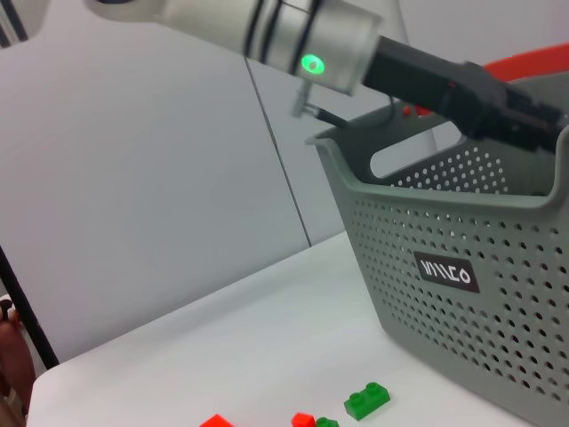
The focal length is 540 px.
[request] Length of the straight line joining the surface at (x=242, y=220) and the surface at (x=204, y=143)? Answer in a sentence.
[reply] The segment joining the surface at (x=242, y=220) and the surface at (x=204, y=143) has a length of 124 mm.
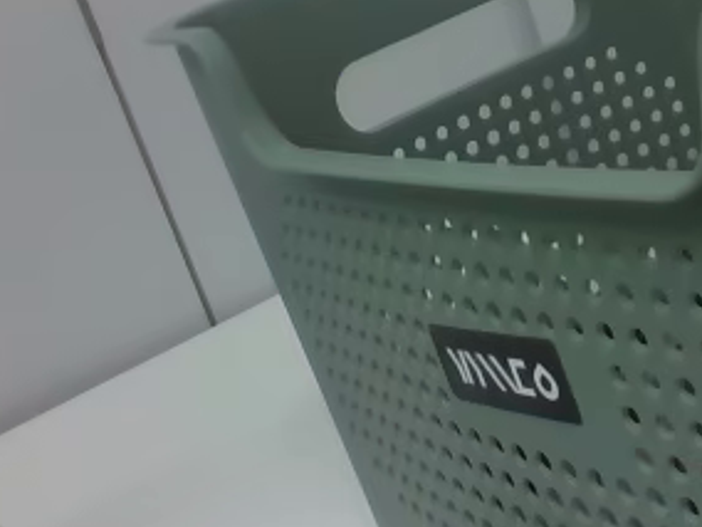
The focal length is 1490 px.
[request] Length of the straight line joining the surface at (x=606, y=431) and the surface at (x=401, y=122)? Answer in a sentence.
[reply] The segment joining the surface at (x=606, y=431) and the surface at (x=401, y=122) has a length of 227 mm.
